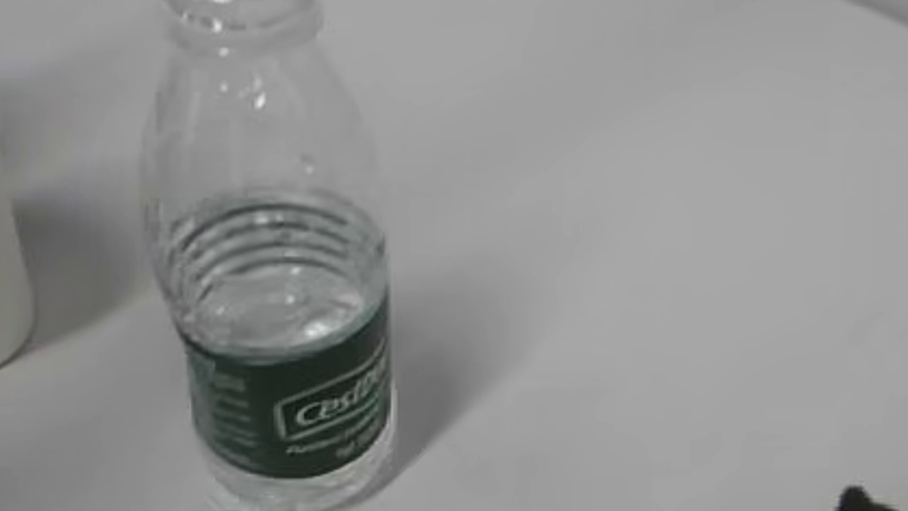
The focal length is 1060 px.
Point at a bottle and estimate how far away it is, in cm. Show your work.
Pixel: (259, 170)
Endpoints: (145, 225), (373, 195)
Size in pixels = sqrt((373 - 145)^2 + (225 - 195)^2) = 230 px
Real size: about 5.3 cm
Distance = focal length * real size / size in pixels = 1060 * 5.3 / 230 = 24.4 cm
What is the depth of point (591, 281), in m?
0.403
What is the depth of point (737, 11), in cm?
53.9
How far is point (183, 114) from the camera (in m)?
0.233
